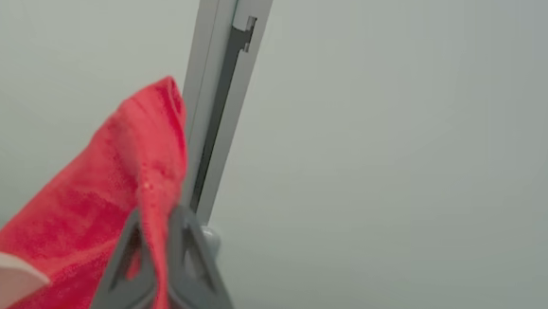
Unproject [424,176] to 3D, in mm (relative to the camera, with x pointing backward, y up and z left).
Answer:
(-513, -24, -149)

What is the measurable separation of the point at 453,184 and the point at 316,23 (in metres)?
0.21

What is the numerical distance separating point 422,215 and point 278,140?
17.3cm

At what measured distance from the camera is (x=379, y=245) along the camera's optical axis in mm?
555

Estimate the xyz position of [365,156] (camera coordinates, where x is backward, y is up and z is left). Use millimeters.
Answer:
(-508, -3, -91)

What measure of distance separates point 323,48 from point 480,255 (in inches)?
11.29

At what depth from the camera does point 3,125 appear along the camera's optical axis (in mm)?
519

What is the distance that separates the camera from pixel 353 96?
1.577 feet

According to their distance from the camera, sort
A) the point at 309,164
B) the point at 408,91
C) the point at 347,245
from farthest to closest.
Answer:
the point at 347,245, the point at 309,164, the point at 408,91

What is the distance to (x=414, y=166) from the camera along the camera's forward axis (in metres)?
0.51

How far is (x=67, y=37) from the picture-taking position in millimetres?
470

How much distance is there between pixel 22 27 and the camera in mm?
467

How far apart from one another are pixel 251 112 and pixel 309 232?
0.529 feet

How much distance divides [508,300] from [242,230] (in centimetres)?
30.7

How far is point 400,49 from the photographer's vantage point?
1.507 feet

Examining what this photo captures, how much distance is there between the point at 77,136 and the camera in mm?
520

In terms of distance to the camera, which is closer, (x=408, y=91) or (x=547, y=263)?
(x=408, y=91)

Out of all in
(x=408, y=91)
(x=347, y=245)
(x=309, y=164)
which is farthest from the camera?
(x=347, y=245)

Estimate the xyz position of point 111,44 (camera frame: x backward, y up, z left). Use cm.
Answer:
(-47.2, 11.8, 16.9)

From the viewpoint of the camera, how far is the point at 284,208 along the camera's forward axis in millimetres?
543

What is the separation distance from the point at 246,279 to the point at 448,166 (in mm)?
266
